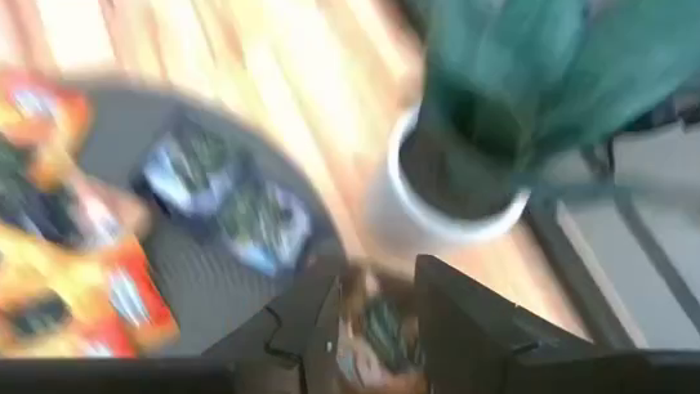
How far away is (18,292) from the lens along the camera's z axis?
9.01 inches

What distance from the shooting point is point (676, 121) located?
40.68 inches

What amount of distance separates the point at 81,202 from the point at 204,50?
0.155 meters

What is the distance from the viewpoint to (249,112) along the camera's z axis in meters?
0.328

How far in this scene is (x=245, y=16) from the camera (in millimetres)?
364

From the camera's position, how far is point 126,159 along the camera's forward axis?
0.964 feet

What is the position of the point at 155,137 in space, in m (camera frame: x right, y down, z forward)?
(-0.144, -0.044, 0.304)

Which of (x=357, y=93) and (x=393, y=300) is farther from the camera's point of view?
(x=357, y=93)

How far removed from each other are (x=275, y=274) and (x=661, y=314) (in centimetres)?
144.3

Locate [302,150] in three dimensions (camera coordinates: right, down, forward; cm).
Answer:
(-3.7, -3.7, 32.5)

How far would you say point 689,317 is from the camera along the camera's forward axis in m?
1.288

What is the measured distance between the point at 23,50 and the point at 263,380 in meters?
0.387

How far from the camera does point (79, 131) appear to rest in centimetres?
29.2

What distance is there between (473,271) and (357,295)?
4.84 inches

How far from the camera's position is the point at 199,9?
0.357m

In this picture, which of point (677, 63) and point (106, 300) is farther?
point (106, 300)

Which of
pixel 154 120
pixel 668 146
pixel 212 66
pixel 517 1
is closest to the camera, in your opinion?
pixel 517 1
